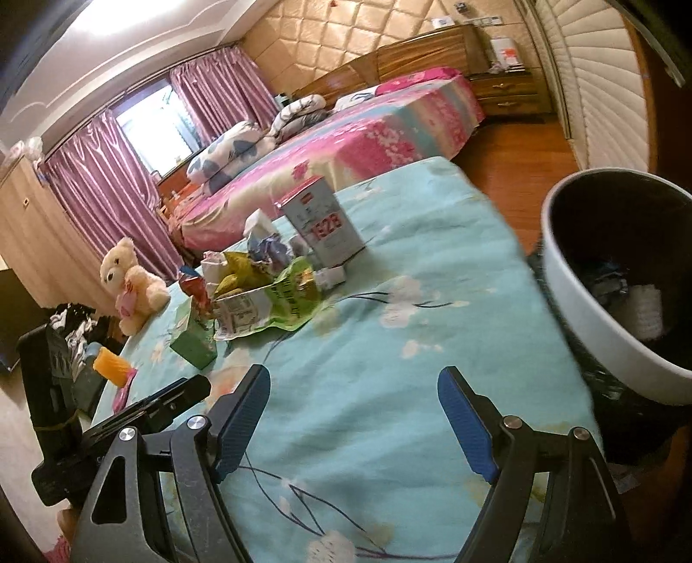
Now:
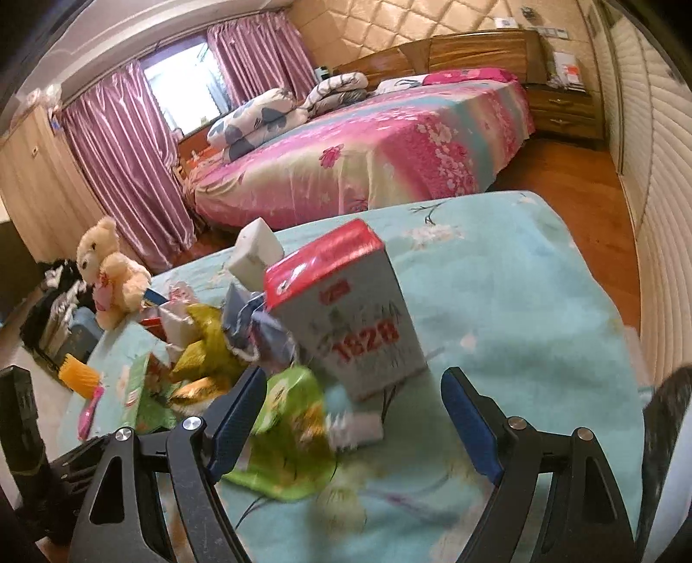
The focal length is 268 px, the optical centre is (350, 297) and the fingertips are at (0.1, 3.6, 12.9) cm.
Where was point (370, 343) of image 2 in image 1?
[329, 227]
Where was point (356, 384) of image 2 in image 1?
[327, 256]
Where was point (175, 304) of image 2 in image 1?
[211, 258]
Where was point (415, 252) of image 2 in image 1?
[357, 205]
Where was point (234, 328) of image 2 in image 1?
[256, 250]
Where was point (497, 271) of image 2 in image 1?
[404, 199]
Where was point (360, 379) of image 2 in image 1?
[329, 252]
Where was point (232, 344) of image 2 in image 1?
[255, 259]
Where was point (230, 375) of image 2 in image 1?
[255, 284]
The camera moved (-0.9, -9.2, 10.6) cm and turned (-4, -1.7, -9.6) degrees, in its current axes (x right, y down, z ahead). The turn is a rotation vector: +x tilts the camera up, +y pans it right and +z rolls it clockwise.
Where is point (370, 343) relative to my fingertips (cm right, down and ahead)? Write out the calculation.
In image 1: (329, 227)
Lens distortion: small
Without the rotation = (329, 227) rotated by (4, 1.7, 9.6) degrees = (350, 205)
Shift in y = 205 - 343 = -138 px
Pixels from centre = 205 - 297 = -92 px
Depth = (focal length * move down - pixels from centre * move ahead) / shift = (268 * (-9.2) - (-92) * 10.6) / (-138) = (-2465.6 - (-975.2)) / (-138) = -1490.4 / (-138) = 10.8 cm
Right of the camera = (x - centre x) * depth / focal length = (370 - 350) * 10.8 / 268 = 0.8 cm
Down from the camera = (y - centre y) * depth / focal length = (343 - 297) * 10.8 / 268 = 1.9 cm
From the fingertips = (right, down, depth) - fingertips = (0.8, 1.9, 10.8) - (0.1, 3.6, 12.9) = (0.7, -1.7, -2.1) cm
If I closed now, would that point be between the fingertips? no
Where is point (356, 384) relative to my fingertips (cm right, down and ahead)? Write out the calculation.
In image 1: (327, 256)
Lens distortion: small
Without the rotation = (327, 256) rotated by (4, 1.7, 9.6) degrees = (344, 234)
Shift in y = 234 - 384 = -150 px
Pixels from centre = 234 - 297 = -63 px
Depth = (focal length * move down - pixels from centre * move ahead) / shift = (268 * (-9.2) - (-63) * 10.6) / (-150) = (-2465.6 - (-667.8)) / (-150) = -1797.8 / (-150) = 12.0 cm
Right of the camera ~ 0.2 cm
Down from the camera ~ 4.1 cm
From the fingertips = (right, down, depth) - fingertips = (0.2, 4.1, 12.0) - (0.1, 3.6, 12.9) = (0.1, 0.5, -0.9) cm
If I closed now, would that point be between the fingertips? yes
